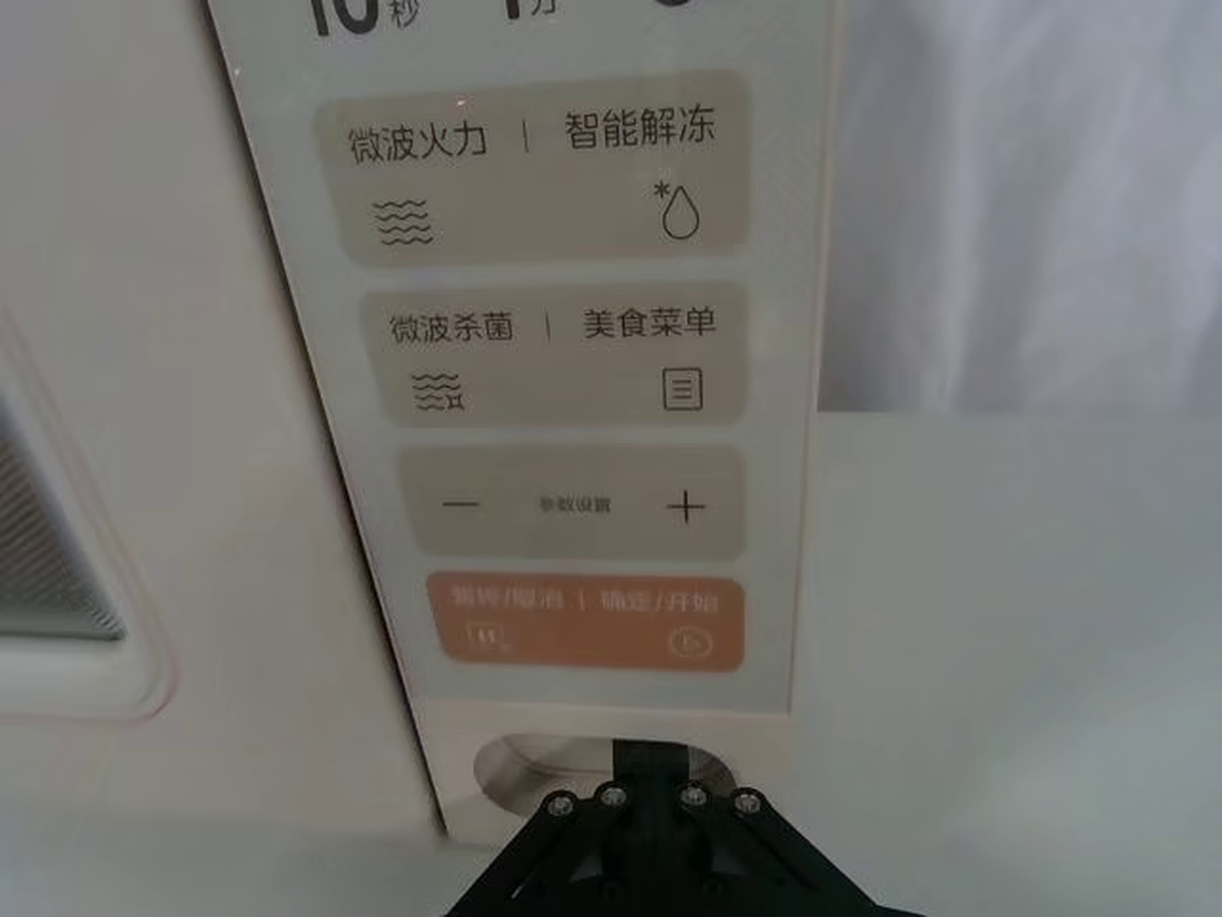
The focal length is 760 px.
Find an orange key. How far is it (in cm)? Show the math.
Position in the image: (583, 623)
Edges: (435, 619), (742, 624)
Size in pixels = √((742 − 435)² + (624 − 619)²) = 307 px
Actual size ≈ 5.8 cm
Distance = focal length × actual size ÷ size in pixels = 760 × 5.8 ÷ 307 = 14.4 cm
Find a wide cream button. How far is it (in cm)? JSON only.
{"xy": [520, 770], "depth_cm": 16.6}
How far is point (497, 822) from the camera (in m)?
0.176
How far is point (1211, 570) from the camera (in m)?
0.266
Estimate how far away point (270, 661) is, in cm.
15.8
